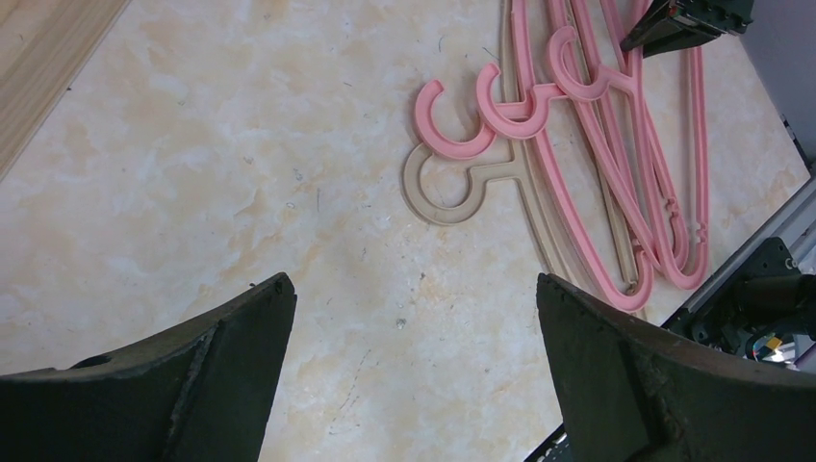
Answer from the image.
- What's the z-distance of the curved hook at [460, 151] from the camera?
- 0.371 m
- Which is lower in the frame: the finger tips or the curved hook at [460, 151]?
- the finger tips
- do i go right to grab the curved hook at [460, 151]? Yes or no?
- yes
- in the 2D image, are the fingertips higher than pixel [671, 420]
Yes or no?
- yes
